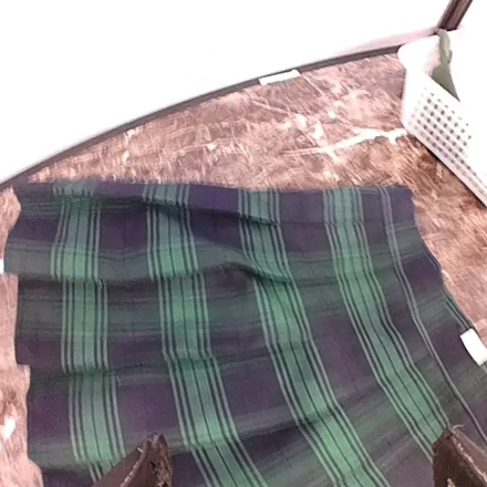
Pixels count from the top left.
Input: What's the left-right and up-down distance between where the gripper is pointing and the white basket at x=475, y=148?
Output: 19.8 centimetres to the right and 3.8 centimetres up should do it.
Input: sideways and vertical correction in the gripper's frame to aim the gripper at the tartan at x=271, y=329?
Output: To line the gripper up with the tartan at x=271, y=329 in its own frame, it should move 2.2 centimetres to the left and 9.2 centimetres down.
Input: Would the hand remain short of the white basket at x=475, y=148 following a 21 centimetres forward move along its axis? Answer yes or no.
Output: Yes
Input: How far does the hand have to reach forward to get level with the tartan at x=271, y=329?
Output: Close to 18.9 centimetres.
